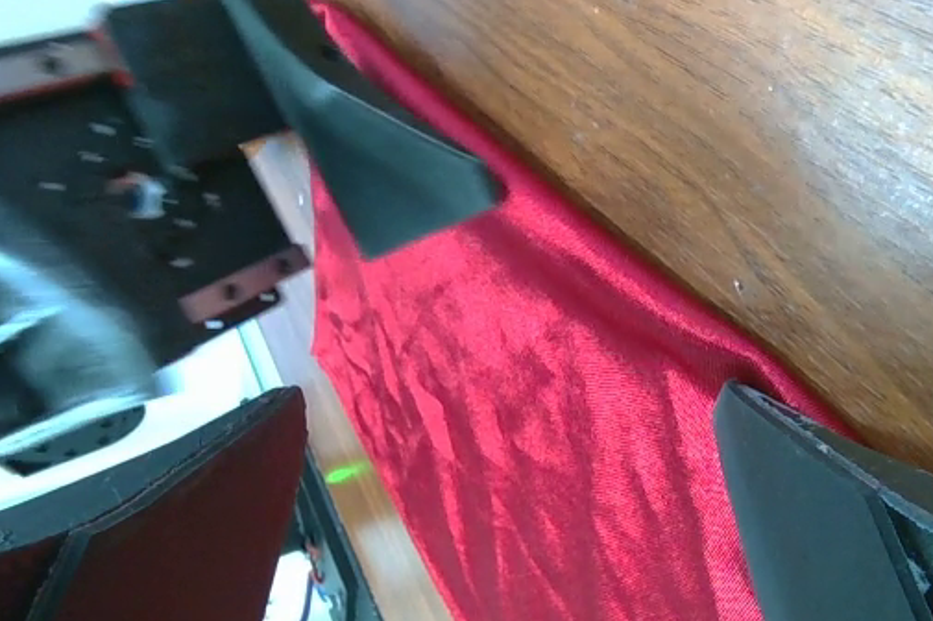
Give the straight-line distance between the cloth at x=529, y=381 and the tool tip. Round it. Use a full sentence. Answer: From the end effector fingertips to the cloth at x=529, y=381 it is 8 centimeters.
